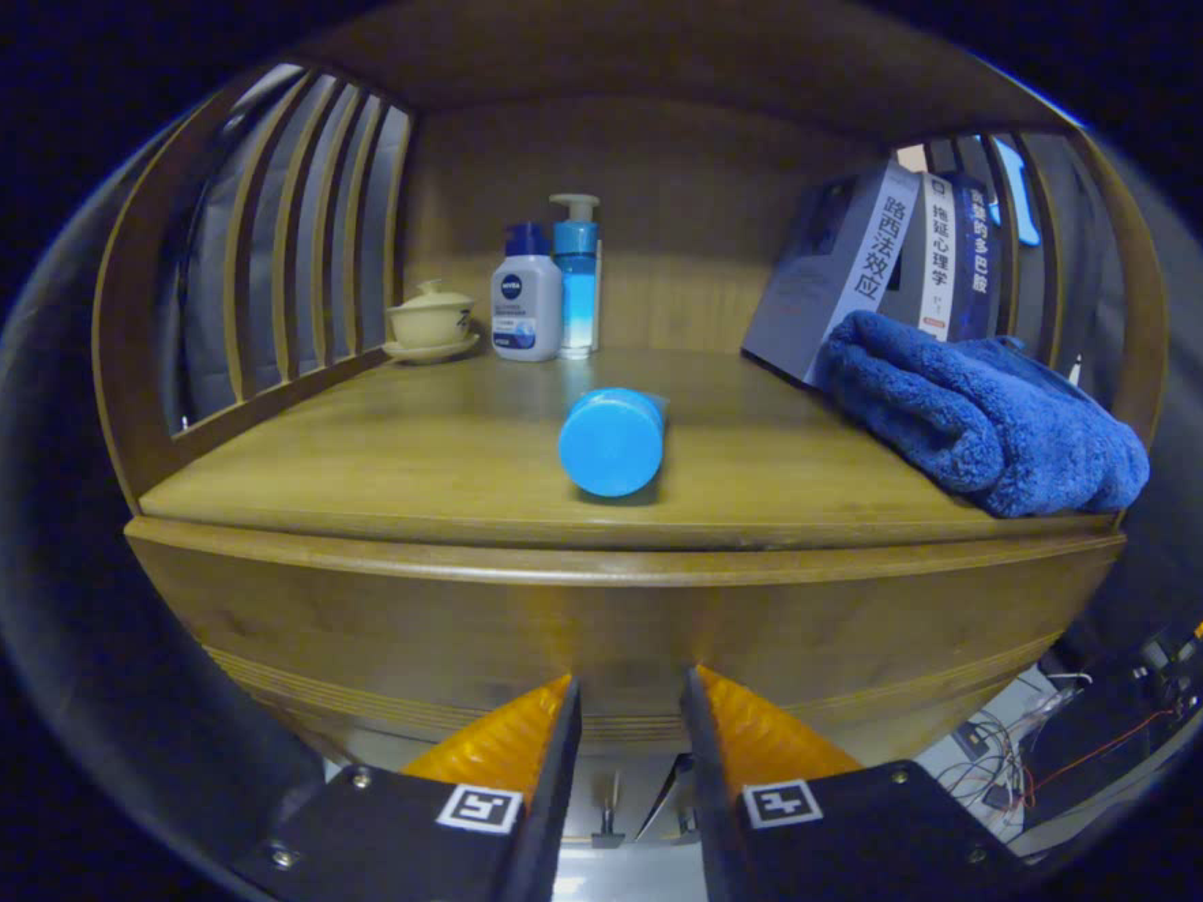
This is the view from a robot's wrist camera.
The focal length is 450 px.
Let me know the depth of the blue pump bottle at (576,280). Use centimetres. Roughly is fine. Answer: 33 cm.
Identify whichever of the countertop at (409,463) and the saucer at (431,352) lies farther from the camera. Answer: The saucer.
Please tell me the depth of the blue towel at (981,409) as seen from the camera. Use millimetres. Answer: 134 mm.
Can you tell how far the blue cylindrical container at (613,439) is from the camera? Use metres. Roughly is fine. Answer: 0.12 m.
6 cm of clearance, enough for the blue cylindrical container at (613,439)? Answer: Yes.
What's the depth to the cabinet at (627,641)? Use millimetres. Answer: 130 mm.
